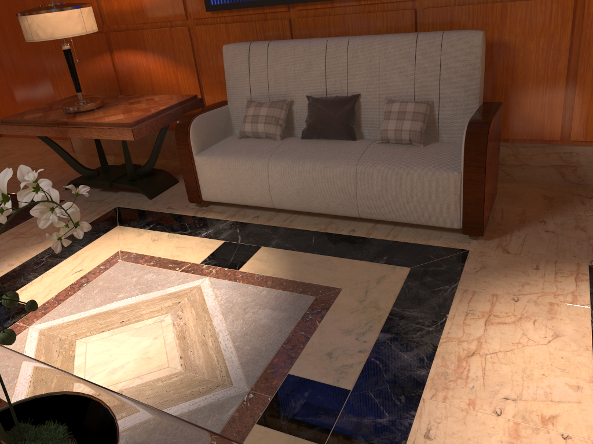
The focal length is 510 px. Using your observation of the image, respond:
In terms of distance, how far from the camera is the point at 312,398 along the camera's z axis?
68.7 inches

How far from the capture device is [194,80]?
3.77m

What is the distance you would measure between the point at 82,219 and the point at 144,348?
155cm

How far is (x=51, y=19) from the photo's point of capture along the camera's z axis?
311 centimetres

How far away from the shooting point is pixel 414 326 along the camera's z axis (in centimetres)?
202

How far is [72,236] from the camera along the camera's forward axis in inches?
123

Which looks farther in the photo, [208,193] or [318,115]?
[208,193]

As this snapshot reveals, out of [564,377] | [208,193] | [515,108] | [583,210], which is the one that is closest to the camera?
[564,377]

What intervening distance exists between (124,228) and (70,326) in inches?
37.7

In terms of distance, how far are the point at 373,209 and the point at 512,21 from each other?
1.24 metres

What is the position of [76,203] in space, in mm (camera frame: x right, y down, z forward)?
(-1552, 12, 3623)

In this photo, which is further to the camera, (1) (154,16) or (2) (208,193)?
(1) (154,16)

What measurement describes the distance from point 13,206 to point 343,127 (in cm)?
249

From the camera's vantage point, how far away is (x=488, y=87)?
2.91 m

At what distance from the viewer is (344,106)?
292 cm

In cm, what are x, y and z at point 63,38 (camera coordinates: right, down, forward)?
(-153, -107, 336)

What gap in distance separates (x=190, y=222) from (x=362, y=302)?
1.34 meters

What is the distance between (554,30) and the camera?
104 inches

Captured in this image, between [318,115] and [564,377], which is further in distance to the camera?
[318,115]

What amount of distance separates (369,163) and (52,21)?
2.12 metres

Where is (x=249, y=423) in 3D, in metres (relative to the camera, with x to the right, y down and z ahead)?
(-0.15, 0.73, 1.68)

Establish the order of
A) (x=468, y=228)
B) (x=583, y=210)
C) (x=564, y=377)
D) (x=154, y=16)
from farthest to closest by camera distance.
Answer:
(x=154, y=16) → (x=583, y=210) → (x=468, y=228) → (x=564, y=377)

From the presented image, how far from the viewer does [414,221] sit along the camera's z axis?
8.64 ft
